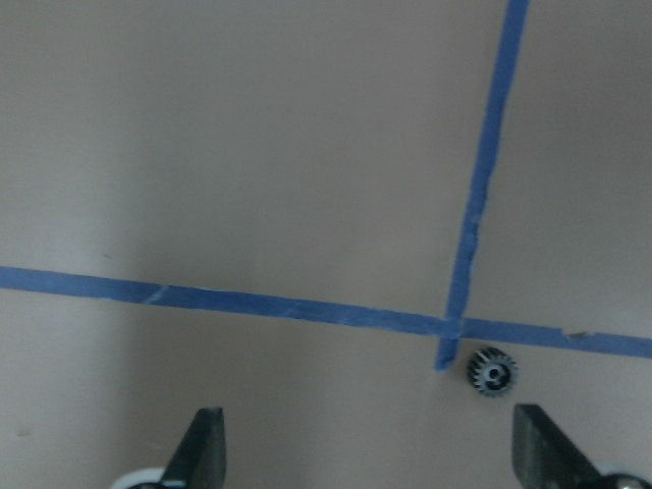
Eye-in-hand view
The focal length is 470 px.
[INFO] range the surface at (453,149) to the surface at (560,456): 5.6 in
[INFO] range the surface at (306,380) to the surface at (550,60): 7.4 in
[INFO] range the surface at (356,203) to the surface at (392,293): 1.8 in
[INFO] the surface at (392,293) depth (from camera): 8.8 in
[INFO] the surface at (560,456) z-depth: 4.5 in
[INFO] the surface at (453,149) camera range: 8.6 in
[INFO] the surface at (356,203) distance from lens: 8.6 in
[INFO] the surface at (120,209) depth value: 8.4 in
